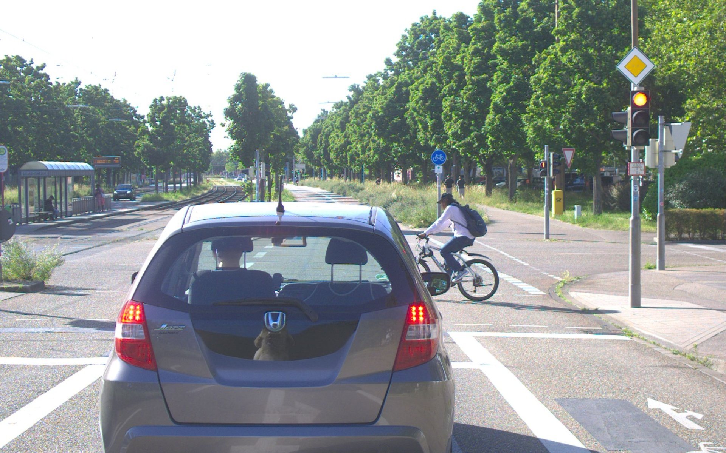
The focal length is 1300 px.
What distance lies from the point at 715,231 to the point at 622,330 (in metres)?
28.4

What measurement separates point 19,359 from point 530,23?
56.9 m

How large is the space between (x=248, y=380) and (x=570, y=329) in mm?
11100

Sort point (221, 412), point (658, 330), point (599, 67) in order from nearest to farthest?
1. point (221, 412)
2. point (658, 330)
3. point (599, 67)

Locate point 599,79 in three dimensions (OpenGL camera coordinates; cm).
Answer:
(981, 583, -5316)

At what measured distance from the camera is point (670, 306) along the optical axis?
19.2m

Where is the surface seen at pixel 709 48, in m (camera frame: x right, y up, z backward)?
(14.73, 7.30, -54.69)

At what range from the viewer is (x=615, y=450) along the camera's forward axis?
8.23m

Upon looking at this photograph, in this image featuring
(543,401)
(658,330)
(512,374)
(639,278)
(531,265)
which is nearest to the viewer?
(543,401)

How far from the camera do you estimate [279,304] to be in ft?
24.4

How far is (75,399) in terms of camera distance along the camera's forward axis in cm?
993

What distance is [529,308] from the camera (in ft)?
63.3

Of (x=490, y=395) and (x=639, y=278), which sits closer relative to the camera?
(x=490, y=395)

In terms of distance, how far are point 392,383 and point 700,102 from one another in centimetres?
5344

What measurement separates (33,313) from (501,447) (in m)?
10.7

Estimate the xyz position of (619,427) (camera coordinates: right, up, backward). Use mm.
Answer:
(1824, -1442, -9140)

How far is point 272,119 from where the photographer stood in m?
56.3

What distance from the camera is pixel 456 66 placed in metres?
78.8

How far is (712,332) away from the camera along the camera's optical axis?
15.7 meters

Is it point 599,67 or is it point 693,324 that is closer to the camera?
point 693,324

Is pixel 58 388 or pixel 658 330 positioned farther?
pixel 658 330

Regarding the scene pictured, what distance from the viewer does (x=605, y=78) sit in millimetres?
52933

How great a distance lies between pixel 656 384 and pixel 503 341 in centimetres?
334
